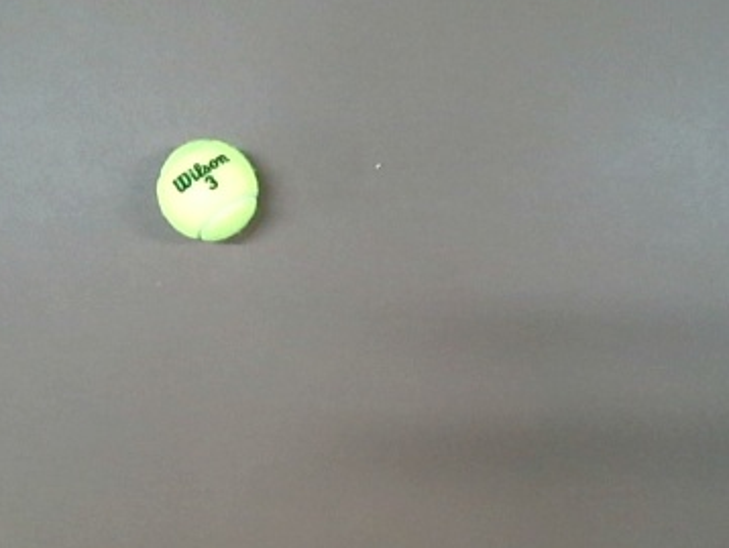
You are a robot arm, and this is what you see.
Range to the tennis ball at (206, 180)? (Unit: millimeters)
520
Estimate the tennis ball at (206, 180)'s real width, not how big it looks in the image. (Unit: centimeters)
6.7
